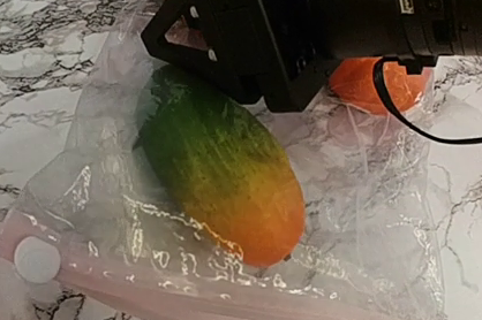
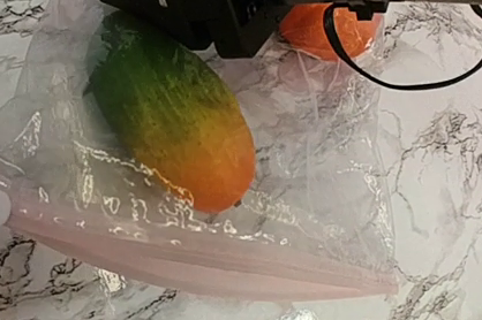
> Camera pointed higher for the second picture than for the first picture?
No.
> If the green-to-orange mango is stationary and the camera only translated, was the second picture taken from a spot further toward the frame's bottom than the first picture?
Yes.
